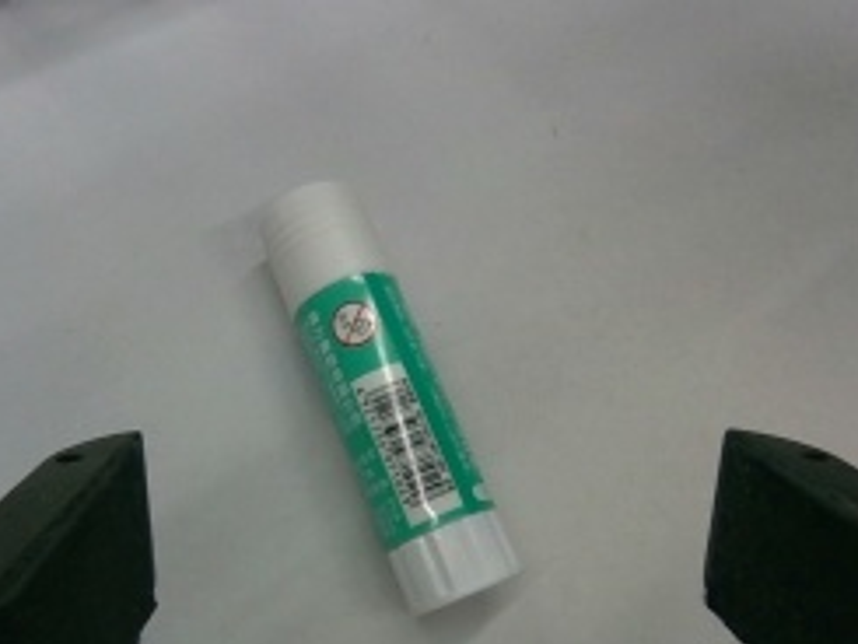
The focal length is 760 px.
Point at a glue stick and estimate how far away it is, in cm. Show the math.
Position in the image: (390, 400)
Endpoints: (297, 187), (468, 594)
Size in pixels = sqrt((468 - 297)^2 + (594 - 187)^2) = 441 px
Real size ≈ 9.5 cm
Distance = focal length * real size / size in pixels = 760 * 9.5 / 441 = 16.4 cm
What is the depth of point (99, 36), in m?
0.203
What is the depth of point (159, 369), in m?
0.173
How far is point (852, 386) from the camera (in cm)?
21.3
